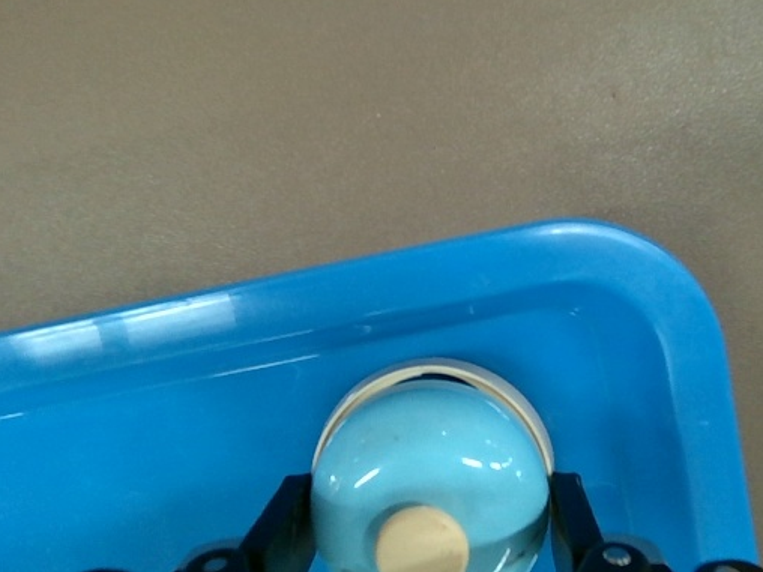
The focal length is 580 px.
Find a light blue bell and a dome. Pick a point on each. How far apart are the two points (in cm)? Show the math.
Light blue bell: pixel (431, 494), depth ≈ 12.7 cm
Dome: pixel (431, 524), depth ≈ 12.4 cm
Offset in the image plane ≈ 0.6 cm
Depth offset = 12.7 − 12.4 = 0.3 cm
Straight-line distance = √(offset in the image plane² + depth offset²) = √(0.6² + 0.3²) = 0.7 cm
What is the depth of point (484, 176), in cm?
15.7
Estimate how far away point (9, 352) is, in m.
0.13
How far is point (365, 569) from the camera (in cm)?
13.0
